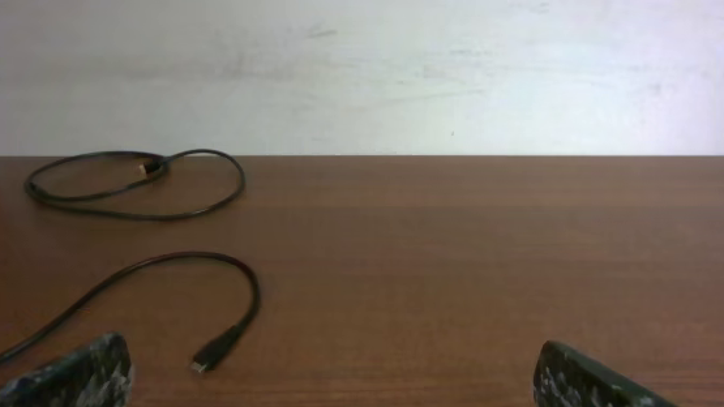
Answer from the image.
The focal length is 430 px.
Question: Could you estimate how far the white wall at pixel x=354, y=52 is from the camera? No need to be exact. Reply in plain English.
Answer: About 560 millimetres from the camera.

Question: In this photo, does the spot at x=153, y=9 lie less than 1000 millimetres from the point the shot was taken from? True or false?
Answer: True.

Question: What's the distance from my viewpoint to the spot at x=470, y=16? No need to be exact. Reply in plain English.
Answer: The depth is 541 millimetres.

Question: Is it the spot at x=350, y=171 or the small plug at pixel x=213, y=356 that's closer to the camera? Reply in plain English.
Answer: The small plug at pixel x=213, y=356 is nearer.

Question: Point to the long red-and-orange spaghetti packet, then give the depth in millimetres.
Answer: I can't tell, because I don't see any long red-and-orange spaghetti packet.

